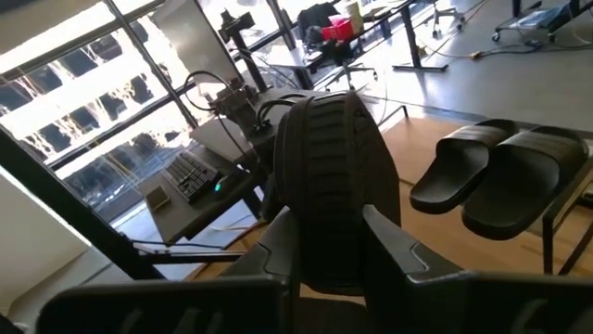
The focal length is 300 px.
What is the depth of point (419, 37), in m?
3.916
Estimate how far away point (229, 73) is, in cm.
97.8
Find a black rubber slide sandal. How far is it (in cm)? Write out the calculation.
Location: (451, 177)
Opposite edges: (436, 144), (481, 178)
Size in pixels = √((481 - 436)² + (178 - 144)²) = 56 px
Physical size ≈ 10.2 cm
Depth = focal length · physical size / size in pixels = 300 · 10.2 / 56 = 54.6 cm
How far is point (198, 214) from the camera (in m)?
1.003
